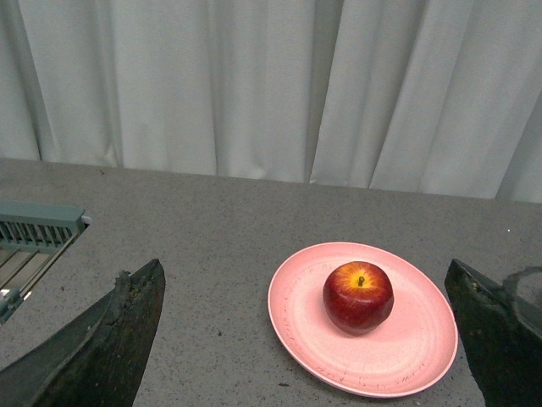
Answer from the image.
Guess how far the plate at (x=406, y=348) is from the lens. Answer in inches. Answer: approximately 15 inches
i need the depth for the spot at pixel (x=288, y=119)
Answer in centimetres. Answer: approximately 65 centimetres
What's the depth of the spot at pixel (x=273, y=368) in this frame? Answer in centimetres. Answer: approximately 37 centimetres
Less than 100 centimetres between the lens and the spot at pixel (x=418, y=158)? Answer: yes
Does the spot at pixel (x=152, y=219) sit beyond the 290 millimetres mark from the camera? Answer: yes
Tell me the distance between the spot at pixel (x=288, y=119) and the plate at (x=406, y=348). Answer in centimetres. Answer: approximately 44 centimetres
